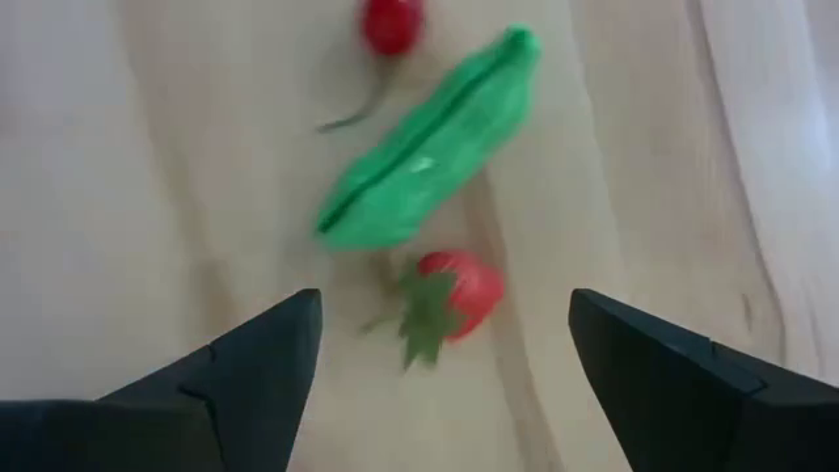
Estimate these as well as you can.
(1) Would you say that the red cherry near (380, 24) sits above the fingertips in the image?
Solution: yes
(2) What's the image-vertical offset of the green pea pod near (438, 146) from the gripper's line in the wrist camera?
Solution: up 3.3 cm
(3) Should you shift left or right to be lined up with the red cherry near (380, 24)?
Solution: left
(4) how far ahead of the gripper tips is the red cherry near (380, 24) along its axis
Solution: 7.2 cm
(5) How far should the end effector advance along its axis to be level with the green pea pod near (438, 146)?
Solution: 4.8 cm
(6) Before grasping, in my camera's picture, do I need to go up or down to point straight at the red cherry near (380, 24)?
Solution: up
